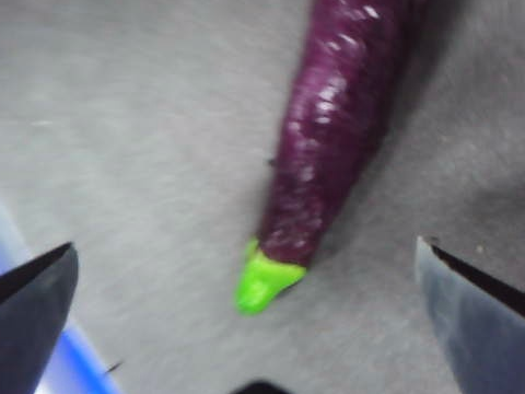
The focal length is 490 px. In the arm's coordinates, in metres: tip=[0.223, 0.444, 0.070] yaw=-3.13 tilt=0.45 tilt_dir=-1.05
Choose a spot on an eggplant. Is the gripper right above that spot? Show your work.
Eggplant: pixel (356, 65)
Where the gripper would land: (275, 238)
Gap right in the picture ≈ 0.027 m
Gap up in the picture ≈ 0.056 m
Picture right, in the arm's axes = (cos(yaw), sin(yaw)) = (cos(-3.13), sin(-3.13)) = (-1.000, -0.012)
Picture up, in the arm's axes = (-sin(yaw), cos(yaw)) = (0.012, -1.000)
Move = gap right × picture right + gap up × picture up = 0.027 × (-1.000, -0.012) + 0.056 × (0.012, -1.000) = (-0.026, -0.056) m
New position = tip + move = (0.223, 0.444) + (-0.026, -0.056) = (0.197, 0.388) m
Distance to move = √((-0.026)² + (-0.056)²) = 0.062 m
Lined up (within 0.02 m)? 0.062 ≥ 0.02, so no
